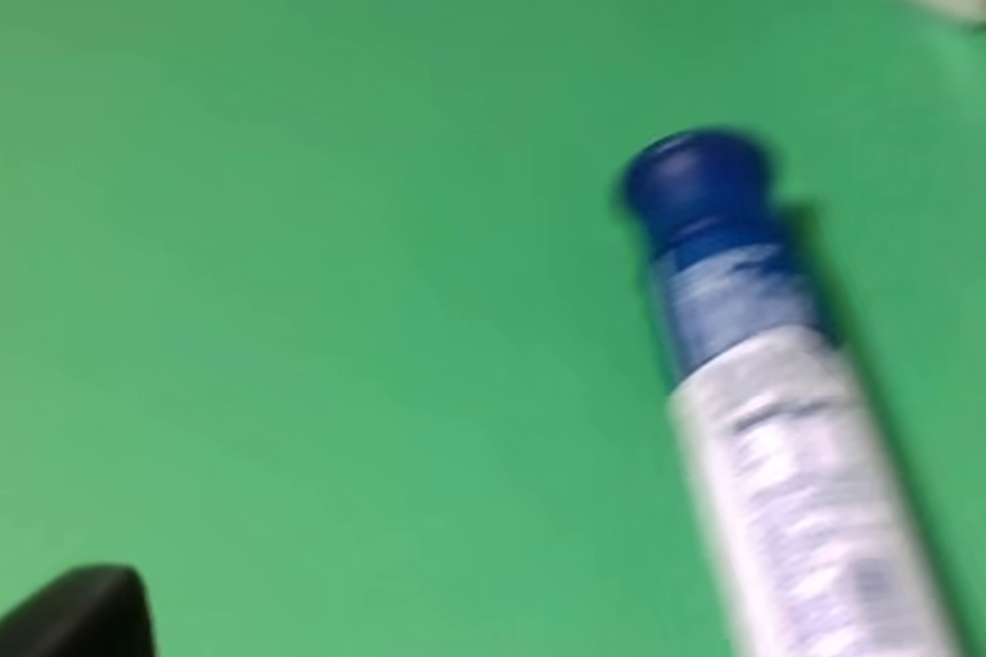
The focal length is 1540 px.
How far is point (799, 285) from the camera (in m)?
0.401
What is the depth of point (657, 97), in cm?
49.9
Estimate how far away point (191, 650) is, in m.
0.382
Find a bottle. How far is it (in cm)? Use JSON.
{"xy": [842, 635], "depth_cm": 32.9}
